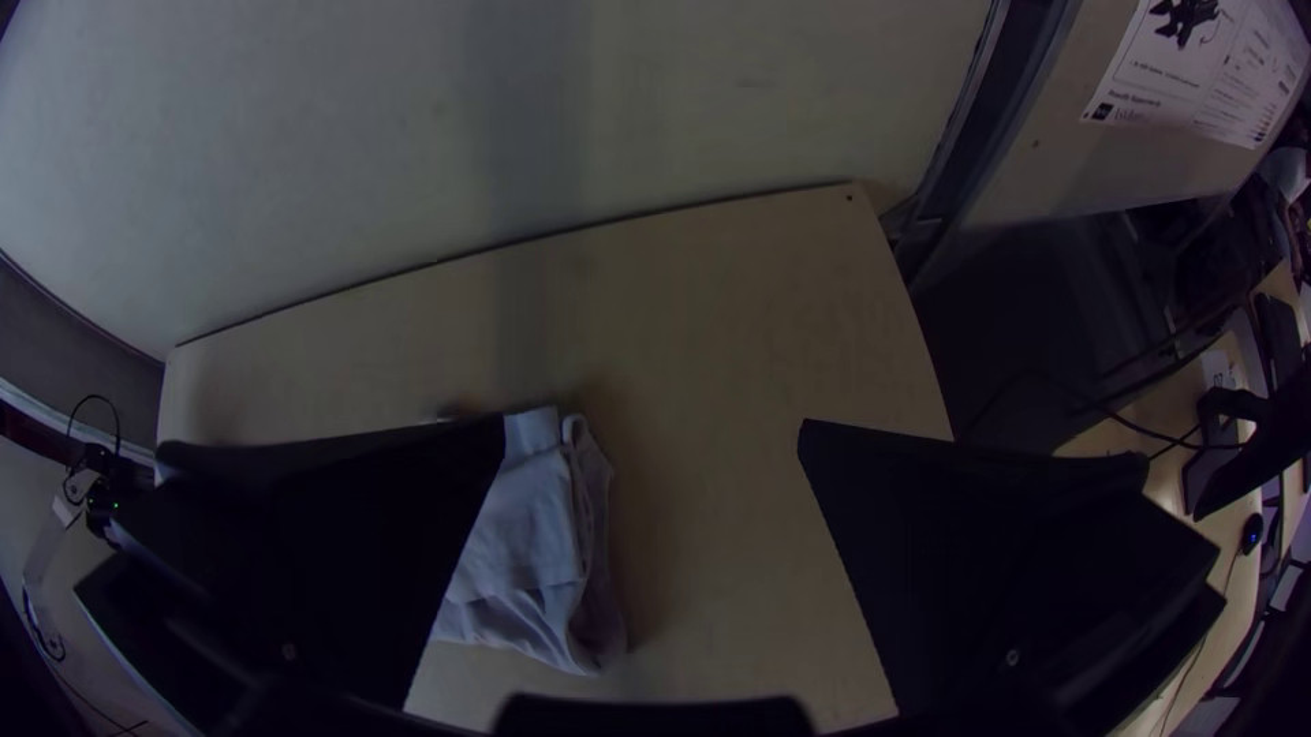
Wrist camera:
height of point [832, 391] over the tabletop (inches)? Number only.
0
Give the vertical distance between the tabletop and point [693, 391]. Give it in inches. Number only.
0
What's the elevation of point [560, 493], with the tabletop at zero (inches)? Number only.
1
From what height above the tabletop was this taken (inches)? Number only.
15
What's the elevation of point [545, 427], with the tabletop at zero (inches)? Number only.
1
